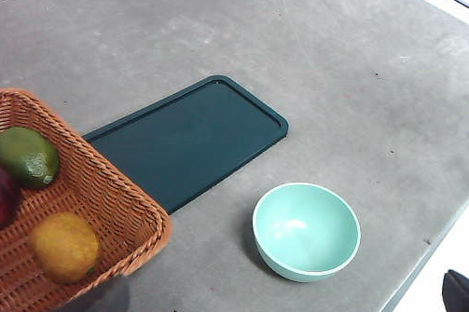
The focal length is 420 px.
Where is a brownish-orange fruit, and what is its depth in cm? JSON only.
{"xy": [64, 246], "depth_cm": 39.4}
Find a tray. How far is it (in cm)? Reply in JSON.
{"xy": [190, 138], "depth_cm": 58.4}
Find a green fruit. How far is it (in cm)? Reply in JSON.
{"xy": [25, 156], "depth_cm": 44.5}
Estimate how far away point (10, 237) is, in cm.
43.8
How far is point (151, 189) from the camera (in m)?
0.517
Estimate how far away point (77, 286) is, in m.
0.419
